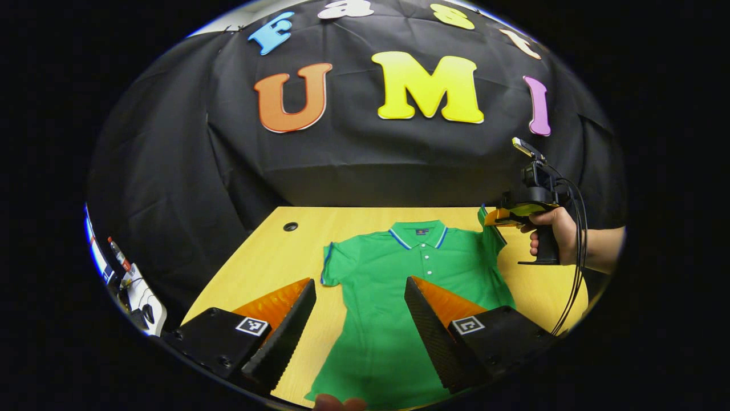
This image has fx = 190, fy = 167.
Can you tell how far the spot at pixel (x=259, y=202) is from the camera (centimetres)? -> Approximately 70.5 cm
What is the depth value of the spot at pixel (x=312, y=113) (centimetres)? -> Approximately 51.0 cm
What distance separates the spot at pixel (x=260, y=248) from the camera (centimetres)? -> Approximately 47.4 cm
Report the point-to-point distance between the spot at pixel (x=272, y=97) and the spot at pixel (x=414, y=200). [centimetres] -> Approximately 66.9 cm
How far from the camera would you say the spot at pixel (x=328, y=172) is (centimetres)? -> Approximately 60.7 cm
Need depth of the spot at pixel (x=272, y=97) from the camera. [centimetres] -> Approximately 47.6 cm
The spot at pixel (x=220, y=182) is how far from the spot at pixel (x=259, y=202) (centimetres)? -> Approximately 20.7 cm
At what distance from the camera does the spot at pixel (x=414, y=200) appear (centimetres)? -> Approximately 62.5 cm
